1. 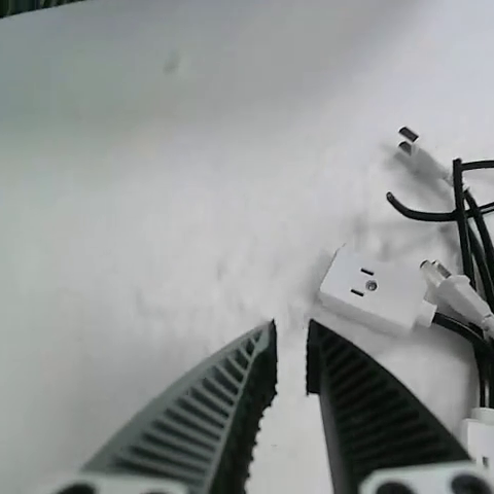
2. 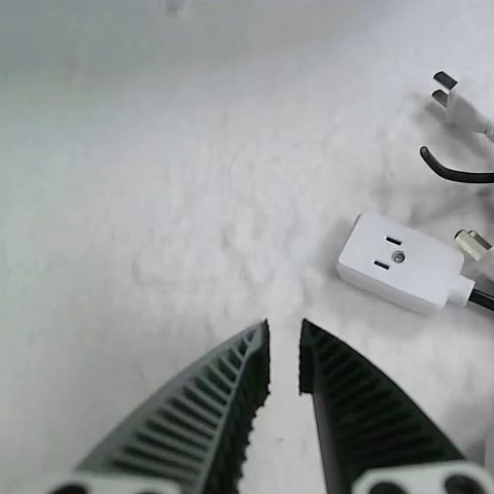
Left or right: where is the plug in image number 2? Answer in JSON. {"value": "right"}
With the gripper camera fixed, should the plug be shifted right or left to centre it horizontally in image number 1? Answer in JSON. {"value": "left"}
